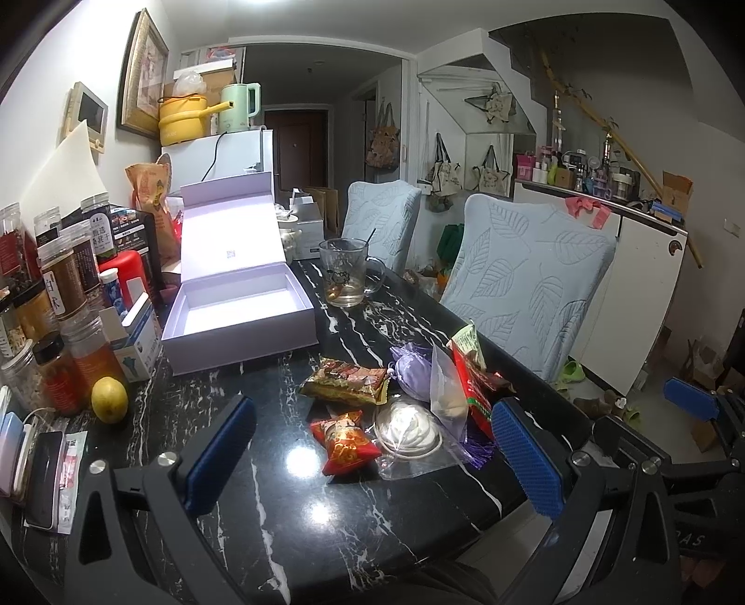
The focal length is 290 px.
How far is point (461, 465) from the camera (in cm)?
23.4
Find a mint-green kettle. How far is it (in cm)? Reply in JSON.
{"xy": [233, 120], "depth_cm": 92.0}
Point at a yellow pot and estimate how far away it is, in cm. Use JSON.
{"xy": [185, 118], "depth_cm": 77.1}
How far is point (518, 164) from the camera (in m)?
1.513
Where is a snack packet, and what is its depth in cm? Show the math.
Position in the image: (337, 381)
Edge pixels: (310, 376), (386, 390)
Span in pixels = √((386 - 310)² + (390 - 376)²) = 77 px
Physical span ≈ 8.1 cm
Depth = focal length × physical span / span in pixels = 290 × 8.1 / 77 = 30.5 cm
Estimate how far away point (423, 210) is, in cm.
222.2
